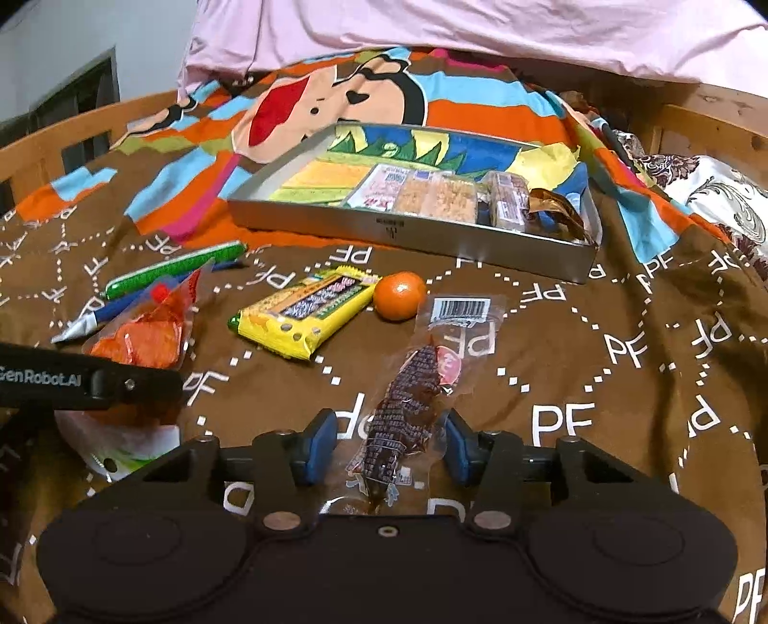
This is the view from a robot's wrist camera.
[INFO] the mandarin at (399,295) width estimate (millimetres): 32
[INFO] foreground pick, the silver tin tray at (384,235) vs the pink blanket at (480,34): silver tin tray
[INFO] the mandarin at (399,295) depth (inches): 8.4
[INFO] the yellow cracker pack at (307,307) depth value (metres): 0.203
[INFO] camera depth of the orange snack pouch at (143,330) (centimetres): 15.8
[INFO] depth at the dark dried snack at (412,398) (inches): 5.6
